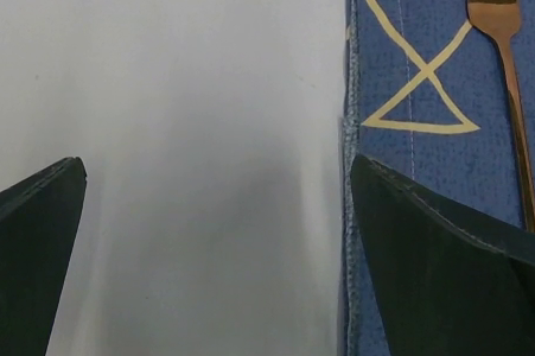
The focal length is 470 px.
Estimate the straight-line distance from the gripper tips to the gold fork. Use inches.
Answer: 6.1 in.
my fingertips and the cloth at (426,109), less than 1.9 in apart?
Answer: No.
